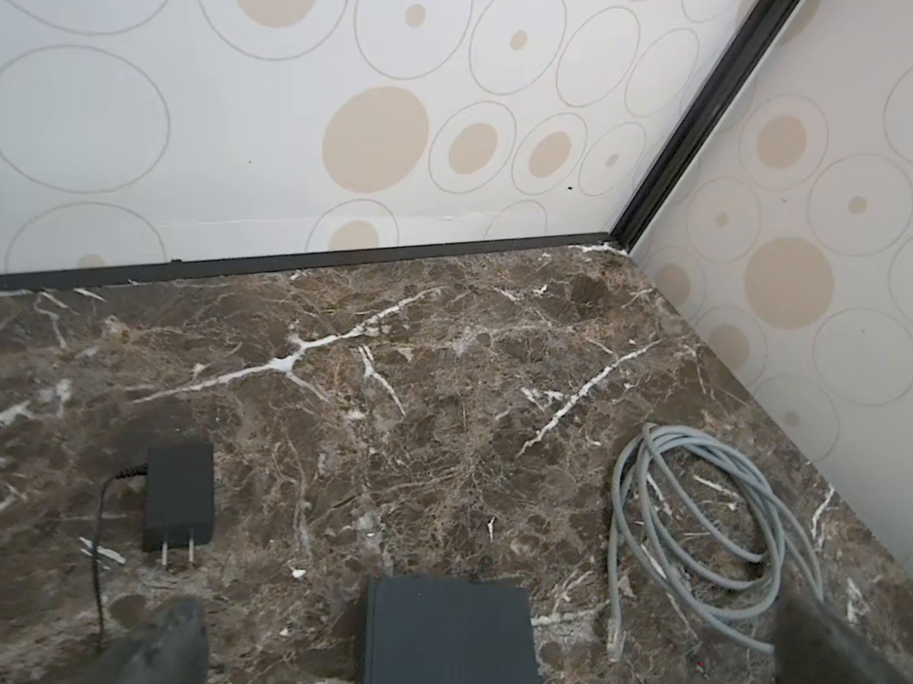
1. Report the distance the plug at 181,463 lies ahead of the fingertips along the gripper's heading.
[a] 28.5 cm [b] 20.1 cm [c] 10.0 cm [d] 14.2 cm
b
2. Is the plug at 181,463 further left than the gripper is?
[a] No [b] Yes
b
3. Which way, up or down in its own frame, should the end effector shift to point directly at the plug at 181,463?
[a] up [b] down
b
